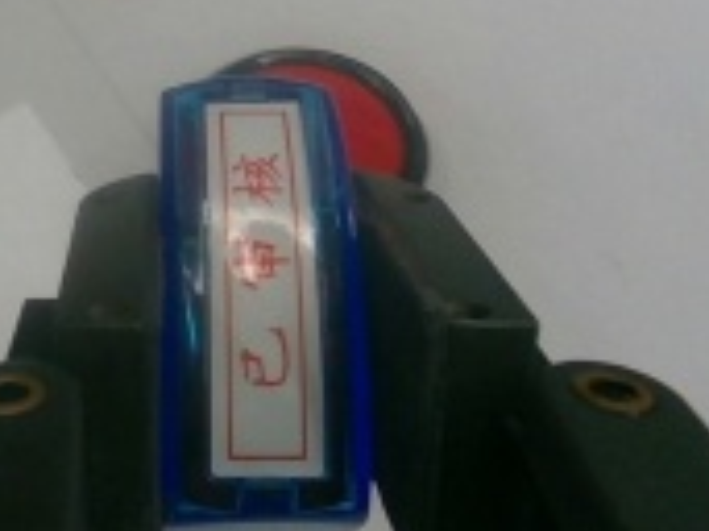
How far is it from the spot at 524,205 over to the spot at 400,234 (centimetres)? Just the number. 18.3
What is the distance between the spot at 246,109 and the spot at 89,275, measured point to point (centimetres)? Just the number. 2.4
please estimate depth for the spot at 342,346
In centimetres, please. Just the number. 8.7
Camera-to-spot at 122,421 range (centimetres)? Just the number. 7.5
Which is nearer to us in this shot, the spot at 246,109 or the spot at 524,205? spot at 246,109
Need depth of the spot at 221,197 from the camera. In centimetres, please. Just the number. 8.7
Has the spot at 89,275 got more than 20 centimetres of space between it and the camera? True or false? false
camera to the spot at 400,234 distance pls
In centimetres, please. Just the number. 9.0
